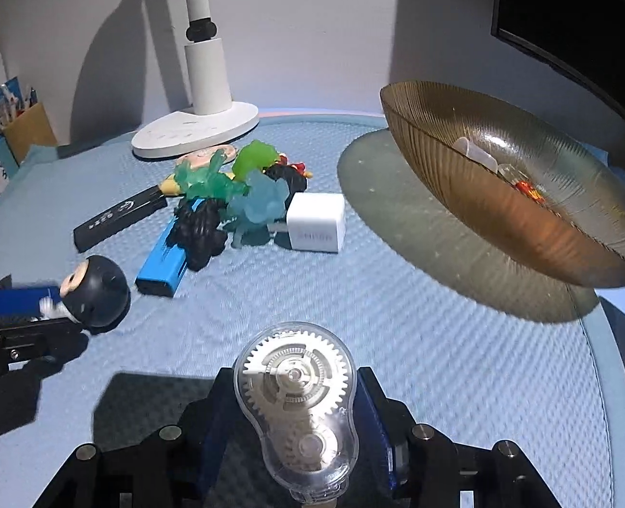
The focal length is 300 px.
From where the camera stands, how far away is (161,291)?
0.151m

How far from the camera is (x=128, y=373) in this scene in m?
0.117

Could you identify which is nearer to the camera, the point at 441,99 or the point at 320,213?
the point at 320,213

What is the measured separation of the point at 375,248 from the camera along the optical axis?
18.1 centimetres

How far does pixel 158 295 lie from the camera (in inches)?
6.02

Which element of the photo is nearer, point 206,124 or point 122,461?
point 122,461

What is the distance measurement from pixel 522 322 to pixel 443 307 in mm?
56

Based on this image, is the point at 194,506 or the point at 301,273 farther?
the point at 301,273

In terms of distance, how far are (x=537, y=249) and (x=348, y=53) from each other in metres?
0.349

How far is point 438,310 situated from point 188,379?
0.132 metres

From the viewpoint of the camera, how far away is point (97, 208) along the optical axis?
0.725ft

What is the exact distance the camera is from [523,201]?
10.7 cm

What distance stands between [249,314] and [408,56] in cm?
39.1

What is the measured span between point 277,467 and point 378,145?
285 millimetres

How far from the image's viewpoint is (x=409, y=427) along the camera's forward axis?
7.2cm

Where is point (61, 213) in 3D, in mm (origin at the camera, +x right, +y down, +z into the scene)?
(-254, -54, 223)

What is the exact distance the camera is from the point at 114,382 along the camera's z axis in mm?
113

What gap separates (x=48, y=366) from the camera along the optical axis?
11.2 centimetres

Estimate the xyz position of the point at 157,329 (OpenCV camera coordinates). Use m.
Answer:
(-0.081, 0.038, 0.137)

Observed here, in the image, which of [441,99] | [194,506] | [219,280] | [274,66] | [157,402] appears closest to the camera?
[194,506]

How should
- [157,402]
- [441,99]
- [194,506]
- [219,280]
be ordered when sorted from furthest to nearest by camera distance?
[441,99] > [219,280] > [157,402] > [194,506]

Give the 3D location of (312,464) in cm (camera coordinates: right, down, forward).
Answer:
(0.1, 6.7, 7.8)

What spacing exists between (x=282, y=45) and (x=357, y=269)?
1.128 feet
